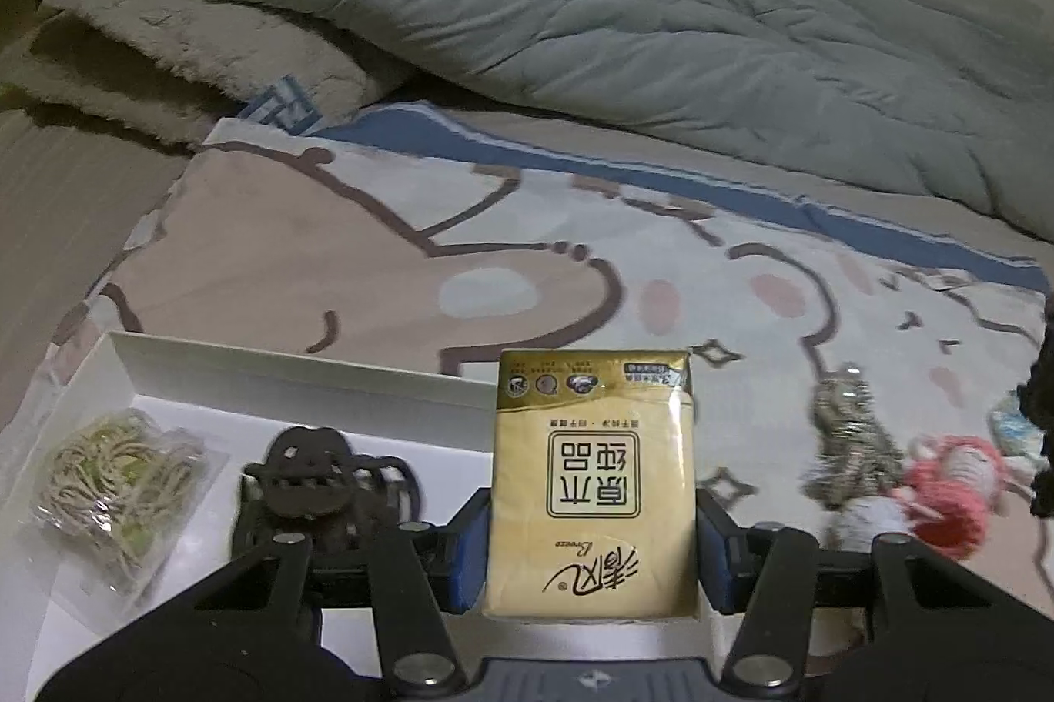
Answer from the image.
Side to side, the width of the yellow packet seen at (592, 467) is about 5.0 centimetres.
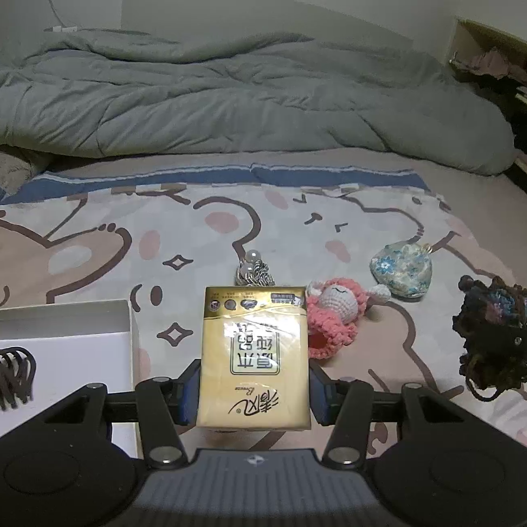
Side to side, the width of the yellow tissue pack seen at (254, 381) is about 5.0 centimetres.
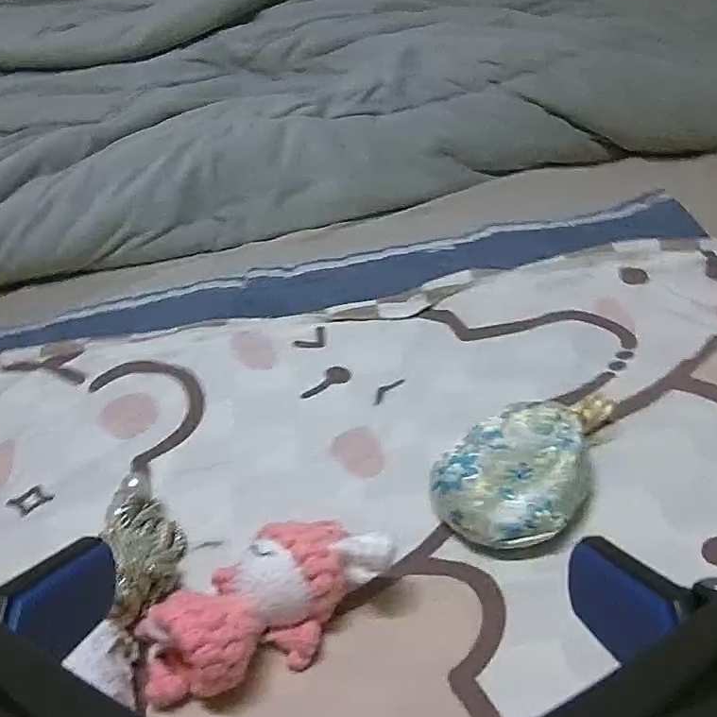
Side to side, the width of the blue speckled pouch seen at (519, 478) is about 8.9 centimetres.
